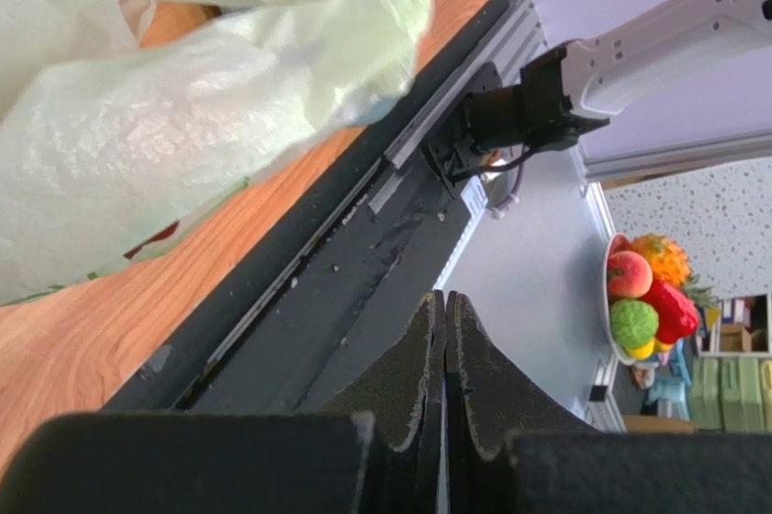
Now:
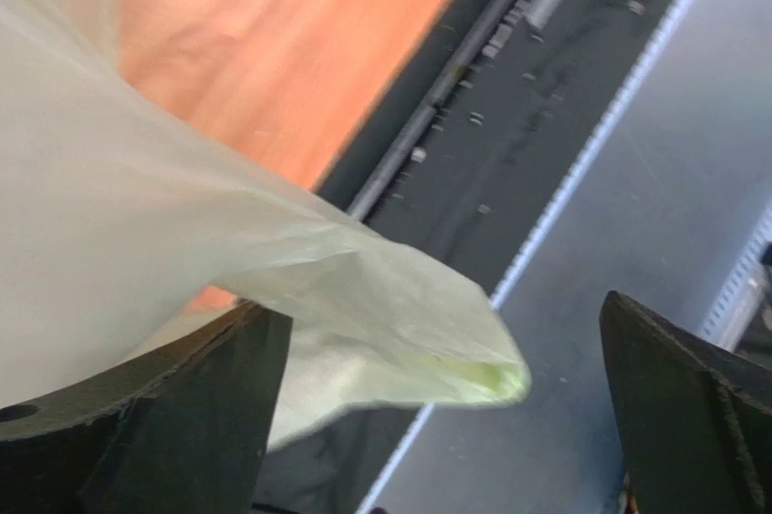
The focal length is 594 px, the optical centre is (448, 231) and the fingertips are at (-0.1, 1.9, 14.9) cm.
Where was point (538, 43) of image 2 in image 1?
[376, 224]
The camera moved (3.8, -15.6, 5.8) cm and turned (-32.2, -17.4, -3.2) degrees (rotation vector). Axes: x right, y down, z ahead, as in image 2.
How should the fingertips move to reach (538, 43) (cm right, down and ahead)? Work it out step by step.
In image 1: (376, 224)
Lens distortion: small
Corrected for the turn = (376, 224) rotated by (32.2, 17.4, 3.2) degrees = (579, -158)
Parallax in y = -158 - 43 = -201 px
Pixels from centre = -158 - 231 = -389 px
Depth = (focal length × move down - pixels from centre × move ahead) / parallax = (594 × (-15.6) - (-389) × 5.8) / (-201) = (-9266.4 - (-2256.2)) / (-201) = -7010.2 / (-201) = 34.9 cm
Right of the camera = (x - centre x) × depth / focal length = (538 - 448) × 34.9 / 594 = 5.3 cm
Down from the camera = (y - centre y) × depth / focal length = (43 - 231) × 34.9 / 594 = -11.0 cm
From the fingertips = (right, down, depth) - fingertips = (5.3, -11.0, 34.9) - (-0.1, 1.9, 14.9) = (5.4, -12.9, 20.0) cm
If I closed now, would that point be between the fingertips? no
